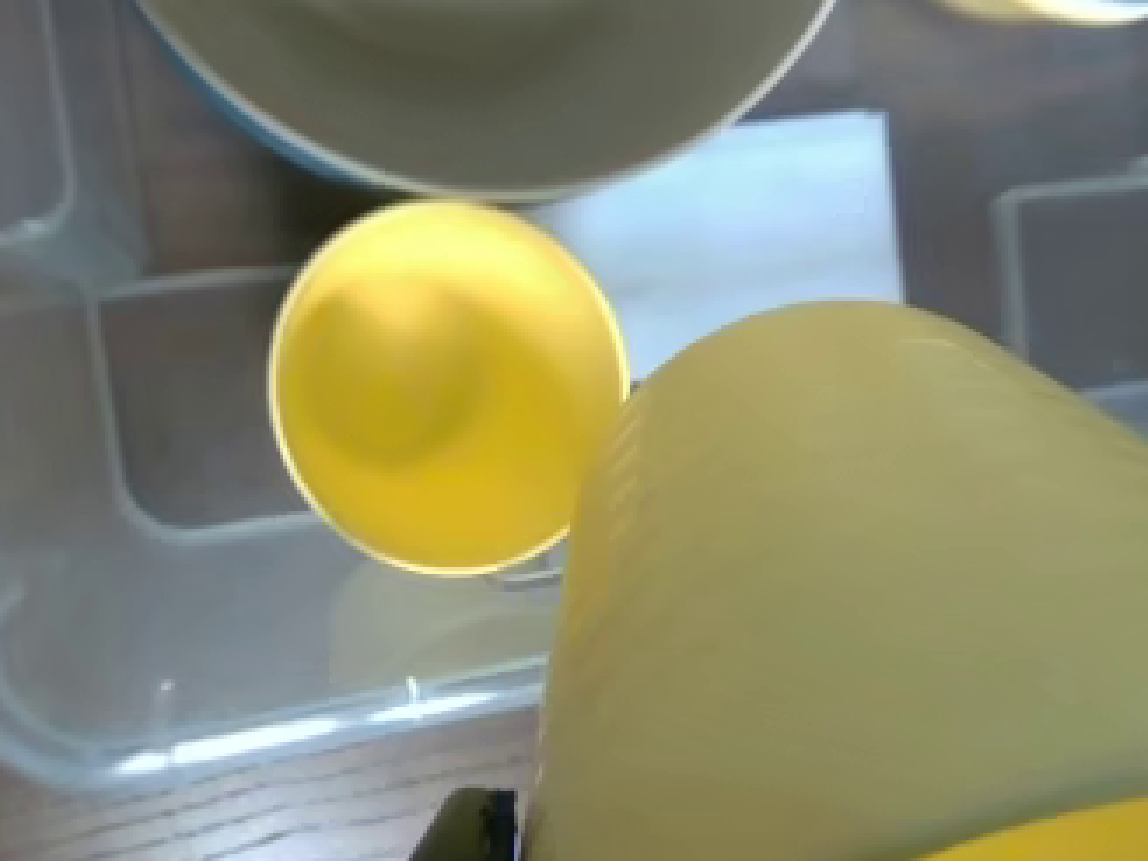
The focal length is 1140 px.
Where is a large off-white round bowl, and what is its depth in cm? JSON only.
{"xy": [484, 1], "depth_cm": 29.7}
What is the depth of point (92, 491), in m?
0.307
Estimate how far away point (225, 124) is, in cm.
30.6
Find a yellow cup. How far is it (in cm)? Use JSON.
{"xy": [446, 341], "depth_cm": 28.3}
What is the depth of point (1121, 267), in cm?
37.8
